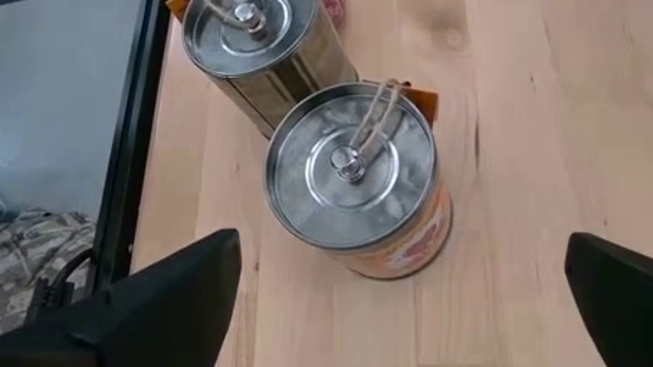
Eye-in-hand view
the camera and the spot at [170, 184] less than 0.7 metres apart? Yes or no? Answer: Yes.
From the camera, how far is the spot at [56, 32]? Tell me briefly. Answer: 1.515 metres, roughly.
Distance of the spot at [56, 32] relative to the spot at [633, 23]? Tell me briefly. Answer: Close to 1.660 metres.
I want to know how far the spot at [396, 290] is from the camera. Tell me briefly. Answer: It's 0.260 metres away.
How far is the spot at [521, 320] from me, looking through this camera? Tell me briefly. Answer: 0.235 metres, roughly.
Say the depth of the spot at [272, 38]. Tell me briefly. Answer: Roughly 0.236 metres from the viewpoint.
